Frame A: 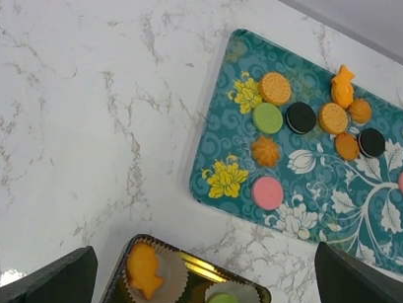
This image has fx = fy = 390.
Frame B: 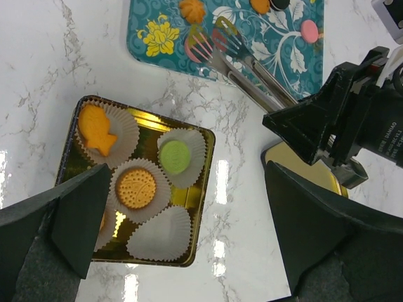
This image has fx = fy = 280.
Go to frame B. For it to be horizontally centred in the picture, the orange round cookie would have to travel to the right.
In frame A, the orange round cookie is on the right.
